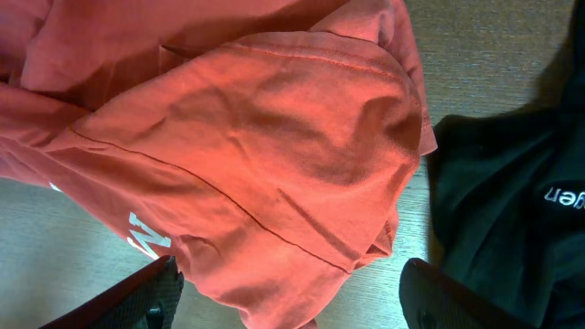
The TCP reaches the fabric @ (124,69) after a tool-frame translation of one hundred twenty-six millimetres left, forty-three millimetres up and one hundred sixty millimetres forward.
The left/right gap between the gripper fingers and the black garment @ (506,164) measures one hundred thirty-five millimetres right.
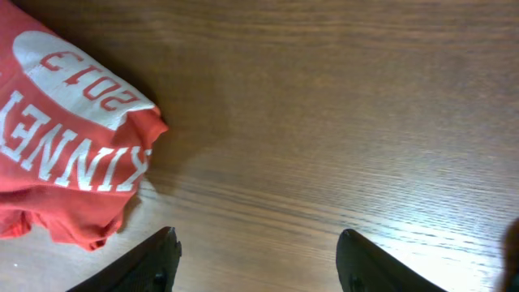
The TCP reaches the fabric @ (82,125) after a tool-frame translation of one hundred thirty-five millimetres left, two millimetres up and one hundred fifteen millimetres forward.
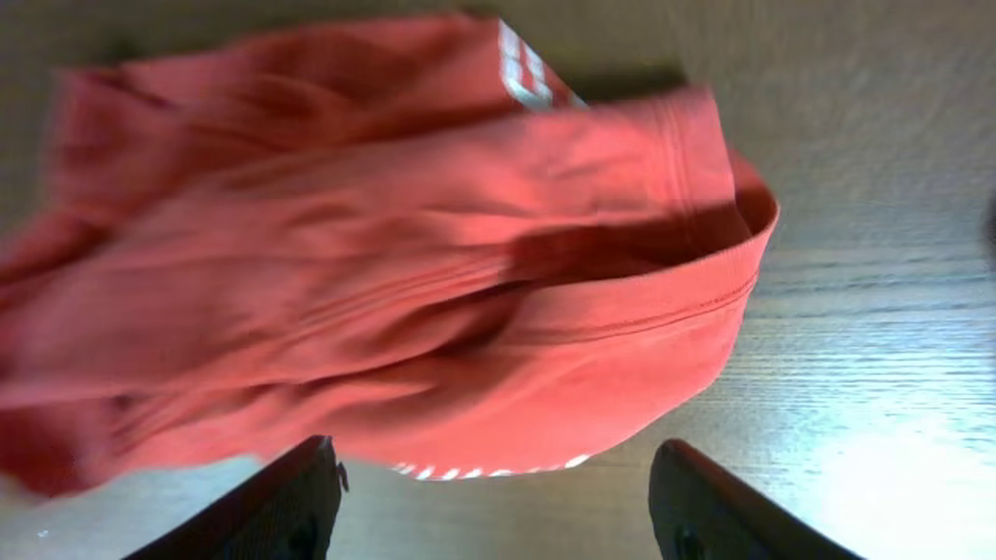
The TCP reaches the fabric @ (392,255) after a tool-frame translation of thirty-three millimetres left, nine millimetres up and eighty-two millimetres forward.
